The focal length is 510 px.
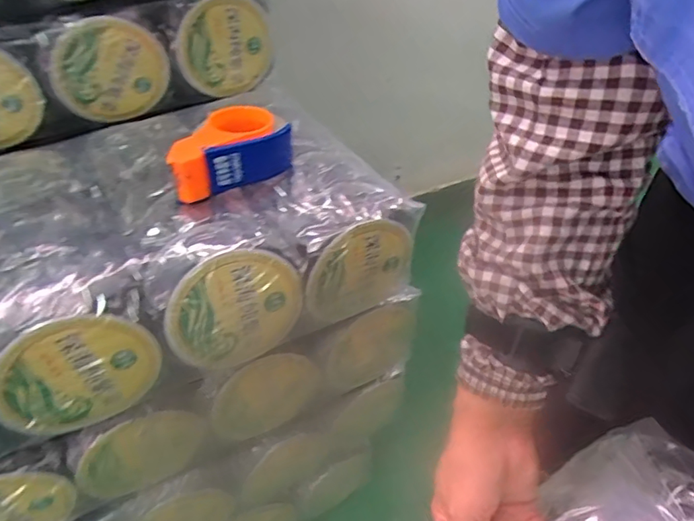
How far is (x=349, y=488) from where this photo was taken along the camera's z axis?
98.6 centimetres

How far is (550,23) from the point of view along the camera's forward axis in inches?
10.05

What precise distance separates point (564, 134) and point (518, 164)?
1.13 inches

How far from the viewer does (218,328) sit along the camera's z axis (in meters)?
0.578

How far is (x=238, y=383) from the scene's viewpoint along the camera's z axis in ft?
2.158

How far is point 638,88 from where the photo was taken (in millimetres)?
266

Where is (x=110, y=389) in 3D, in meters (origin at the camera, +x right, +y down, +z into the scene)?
(-0.253, 0.138, 0.549)

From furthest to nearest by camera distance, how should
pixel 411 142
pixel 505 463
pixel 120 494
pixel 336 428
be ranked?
pixel 411 142
pixel 336 428
pixel 120 494
pixel 505 463

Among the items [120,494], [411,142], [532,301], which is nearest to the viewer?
[532,301]

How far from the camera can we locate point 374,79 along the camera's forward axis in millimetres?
1412

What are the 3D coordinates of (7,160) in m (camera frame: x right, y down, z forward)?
(-0.467, -0.137, 0.707)

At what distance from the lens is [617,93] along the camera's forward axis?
0.268 m

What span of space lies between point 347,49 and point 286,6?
1.156 ft

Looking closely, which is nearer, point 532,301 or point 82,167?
point 532,301

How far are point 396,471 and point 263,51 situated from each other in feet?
2.708

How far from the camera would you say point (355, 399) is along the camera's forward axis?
837mm

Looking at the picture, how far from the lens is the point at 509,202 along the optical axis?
323 mm

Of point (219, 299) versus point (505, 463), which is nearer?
point (505, 463)

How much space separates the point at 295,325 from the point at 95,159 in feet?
1.268

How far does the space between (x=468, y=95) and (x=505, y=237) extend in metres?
1.578

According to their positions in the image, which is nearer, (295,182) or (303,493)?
(295,182)

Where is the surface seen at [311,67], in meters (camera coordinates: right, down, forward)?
(-0.078, -0.426, 1.137)

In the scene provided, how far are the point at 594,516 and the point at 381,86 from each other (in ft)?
4.155
